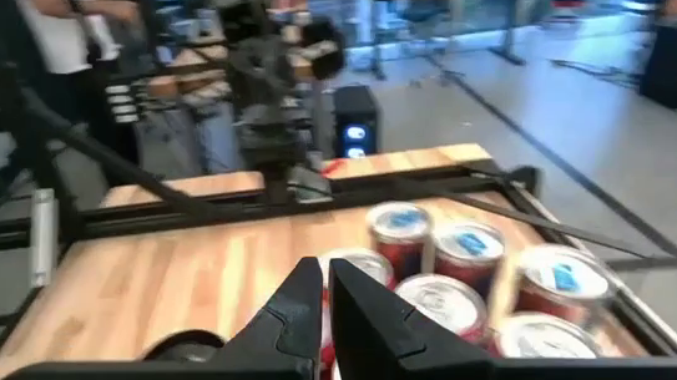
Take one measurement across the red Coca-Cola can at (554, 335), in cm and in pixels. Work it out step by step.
Real size ≈ 5.3 cm
Edges: (495, 334), (590, 336)
Apparent size = √((590 − 495)² + (336 − 334)²) = 95 px
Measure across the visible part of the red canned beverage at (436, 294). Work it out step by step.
Real size ≈ 5.7 cm
Edges: (409, 278), (485, 324)
Apparent size = √((485 − 409)² + (324 − 278)²) = 89 px
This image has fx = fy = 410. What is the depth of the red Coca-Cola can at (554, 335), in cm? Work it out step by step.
Distance = focal length × real size ÷ apparent size = 410 × 5.3 ÷ 95 = 22.9 cm
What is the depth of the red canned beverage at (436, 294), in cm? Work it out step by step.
Distance = focal length × real size ÷ apparent size = 410 × 5.7 ÷ 89 = 26.3 cm
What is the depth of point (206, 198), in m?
0.746
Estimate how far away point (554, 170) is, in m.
2.335
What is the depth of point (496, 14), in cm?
434.2
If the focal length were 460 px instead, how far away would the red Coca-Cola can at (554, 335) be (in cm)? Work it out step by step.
Distance = focal length × real size ÷ apparent size = 460 × 5.3 ÷ 95 = 25.7 cm
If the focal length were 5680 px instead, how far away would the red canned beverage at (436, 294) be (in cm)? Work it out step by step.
Distance = focal length × real size ÷ apparent size = 5680 × 5.7 ÷ 89 = 363.8 cm
